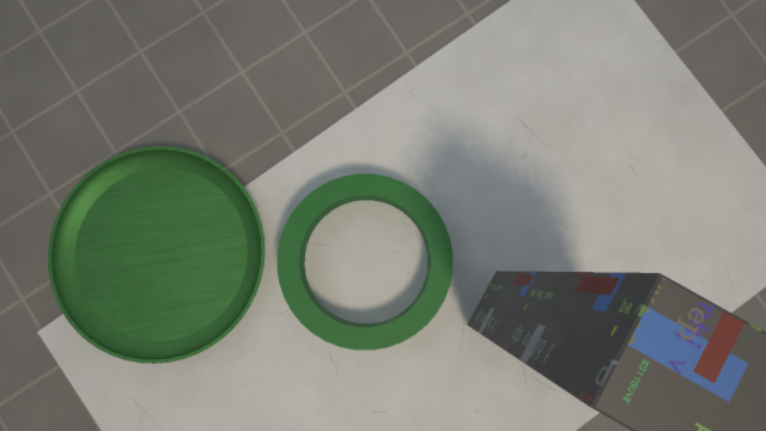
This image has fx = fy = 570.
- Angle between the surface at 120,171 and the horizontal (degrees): 25°
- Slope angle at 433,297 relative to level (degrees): 0°
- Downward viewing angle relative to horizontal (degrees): 85°
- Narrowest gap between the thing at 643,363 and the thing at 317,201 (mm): 22 millimetres
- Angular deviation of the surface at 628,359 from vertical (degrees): 90°
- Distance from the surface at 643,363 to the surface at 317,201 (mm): 221 millimetres
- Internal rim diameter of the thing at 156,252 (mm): 126 millimetres
